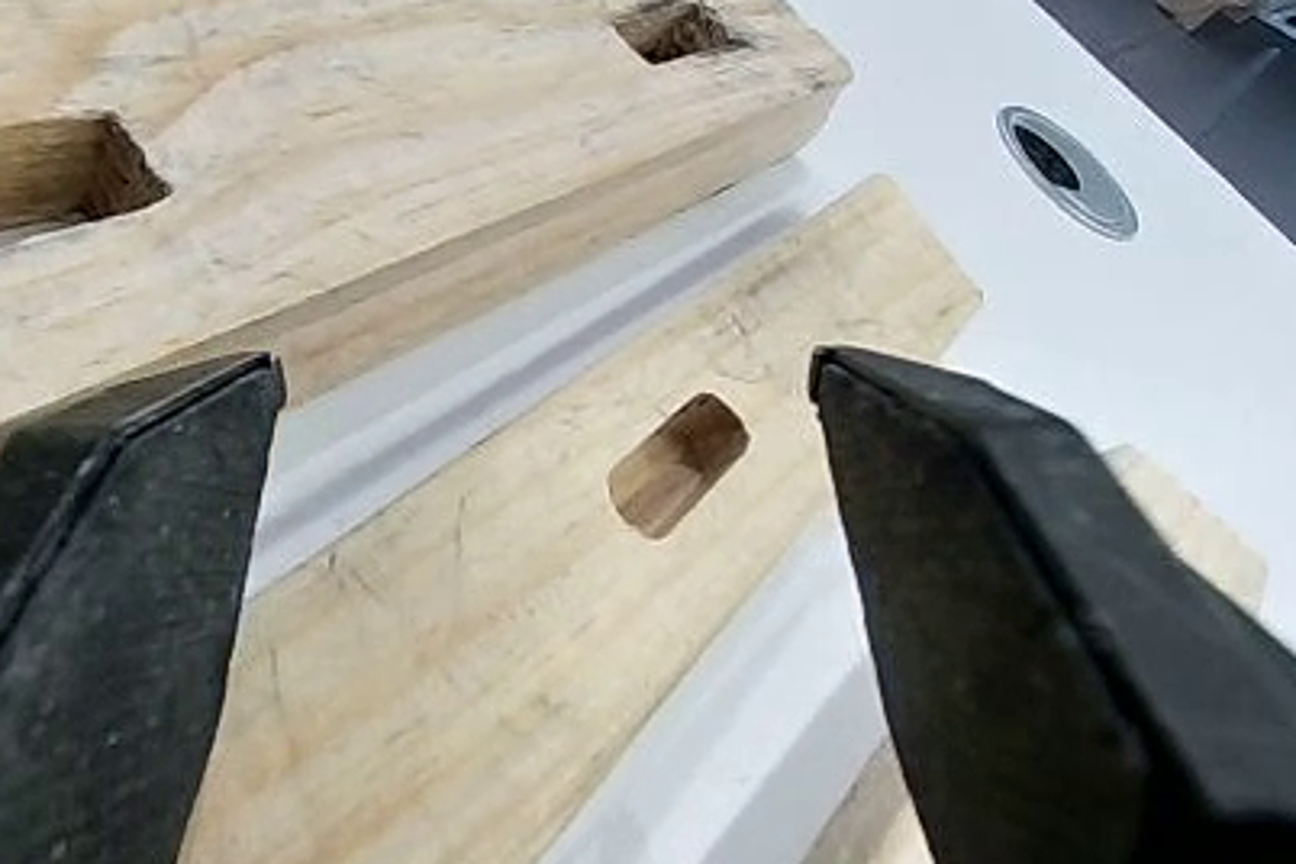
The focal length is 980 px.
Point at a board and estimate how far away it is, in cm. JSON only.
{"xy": [440, 685], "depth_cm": 10.4}
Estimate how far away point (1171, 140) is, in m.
0.402
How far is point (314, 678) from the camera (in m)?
0.099
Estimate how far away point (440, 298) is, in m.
0.141
